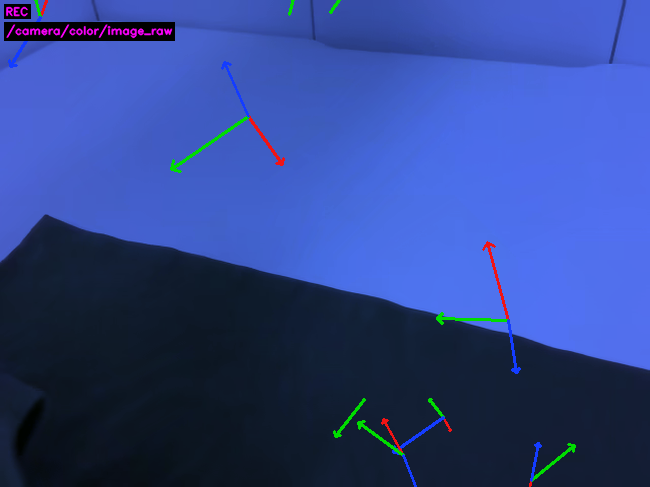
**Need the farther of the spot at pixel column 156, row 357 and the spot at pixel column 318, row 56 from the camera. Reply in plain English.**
The spot at pixel column 318, row 56 is the more distant one.

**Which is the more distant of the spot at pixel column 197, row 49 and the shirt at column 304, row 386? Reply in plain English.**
The spot at pixel column 197, row 49 is the more distant one.

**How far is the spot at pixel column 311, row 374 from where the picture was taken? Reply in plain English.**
About 40.6 centimeters from the camera.

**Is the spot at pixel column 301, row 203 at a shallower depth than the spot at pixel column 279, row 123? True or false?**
true

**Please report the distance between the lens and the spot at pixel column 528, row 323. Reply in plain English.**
43.2 centimeters.

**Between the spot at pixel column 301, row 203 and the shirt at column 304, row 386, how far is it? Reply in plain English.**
The distance is about 22.1 centimeters.

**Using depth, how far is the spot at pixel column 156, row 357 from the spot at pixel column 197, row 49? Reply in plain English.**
About 64.6 centimeters, straight-line.

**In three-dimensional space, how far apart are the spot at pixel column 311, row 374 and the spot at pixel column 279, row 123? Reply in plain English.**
Estimated: 38.8 centimeters.

